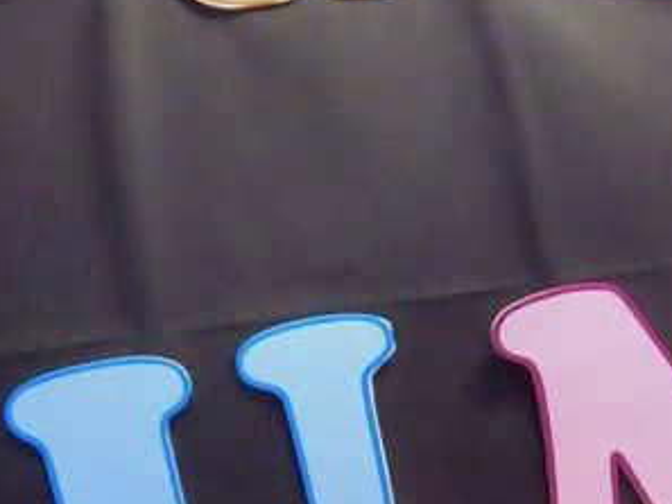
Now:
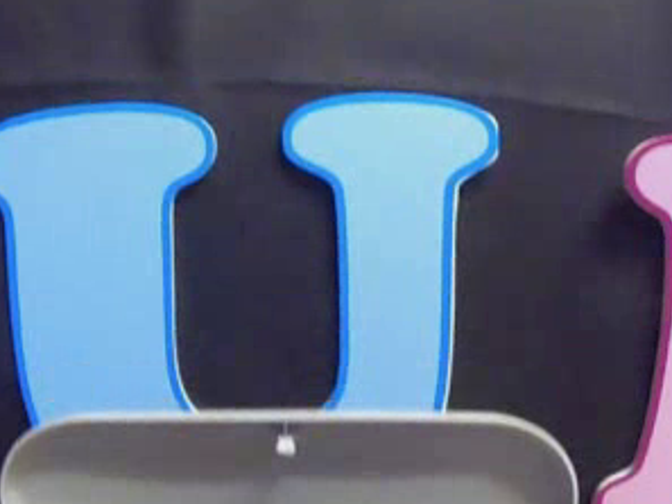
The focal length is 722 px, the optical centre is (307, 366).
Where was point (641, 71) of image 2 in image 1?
[491, 251]
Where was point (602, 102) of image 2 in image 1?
[466, 284]
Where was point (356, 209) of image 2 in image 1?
[301, 409]
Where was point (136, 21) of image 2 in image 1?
[110, 289]
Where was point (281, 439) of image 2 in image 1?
out of view
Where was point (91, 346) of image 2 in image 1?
out of view
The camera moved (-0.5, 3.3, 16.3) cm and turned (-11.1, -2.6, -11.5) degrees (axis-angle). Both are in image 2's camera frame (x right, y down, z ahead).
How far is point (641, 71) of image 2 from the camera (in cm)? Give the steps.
Match in image 1: (491, 251)
Lens distortion: too large to triangulate
Estimated depth ≈ 39.4 cm
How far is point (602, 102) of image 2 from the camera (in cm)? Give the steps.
Match in image 1: (466, 284)
Lens distortion: too large to triangulate
Estimated depth ≈ 40.1 cm
